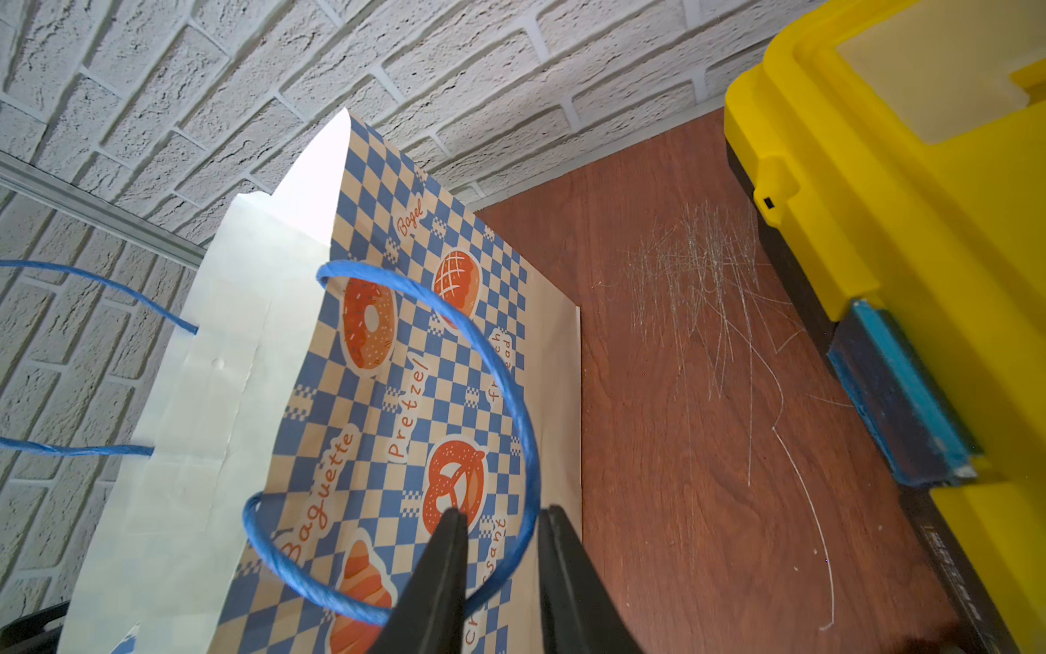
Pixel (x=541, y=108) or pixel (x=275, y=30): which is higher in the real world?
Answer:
pixel (x=275, y=30)
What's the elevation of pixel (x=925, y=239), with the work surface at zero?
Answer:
176 mm
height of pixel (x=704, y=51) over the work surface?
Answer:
38 mm
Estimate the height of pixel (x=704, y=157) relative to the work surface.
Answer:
0 mm
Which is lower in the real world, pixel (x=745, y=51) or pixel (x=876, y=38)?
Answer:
pixel (x=745, y=51)
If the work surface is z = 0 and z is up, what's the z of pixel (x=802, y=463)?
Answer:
0 mm
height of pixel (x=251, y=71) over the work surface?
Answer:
274 mm
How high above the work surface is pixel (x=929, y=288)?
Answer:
175 mm
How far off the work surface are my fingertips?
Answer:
249 mm
